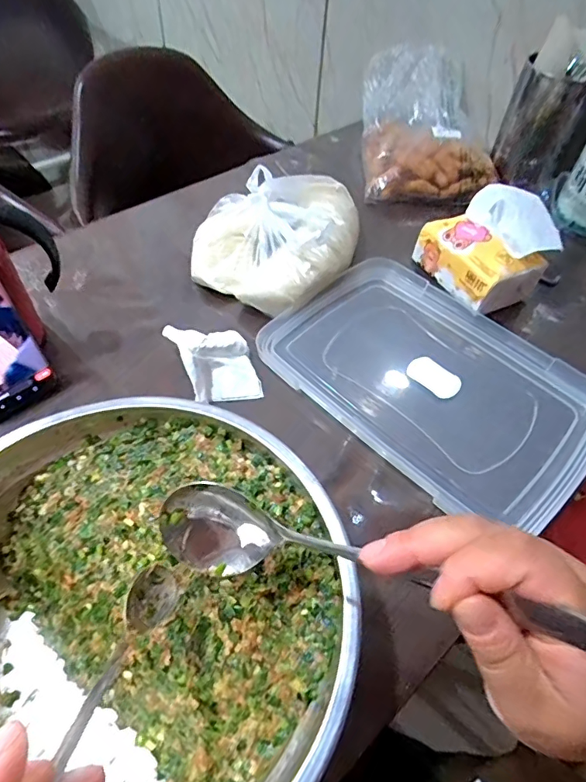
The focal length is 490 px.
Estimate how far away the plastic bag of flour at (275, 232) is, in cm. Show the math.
Edges: (193, 240), (358, 240)
Real size ~ 19.1 cm
Size in the image = 358 - 193 = 165 px
Depth = focal length * real size / size in the image = 490 * 19.1 / 165 = 56.7 cm
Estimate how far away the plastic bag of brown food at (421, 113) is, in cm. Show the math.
Edges: (429, 45), (429, 203)
Real size ~ 23.3 cm
Size in the image = 203 - 45 = 158 px
Depth = focal length * real size / size in the image = 490 * 23.3 / 158 = 72.3 cm
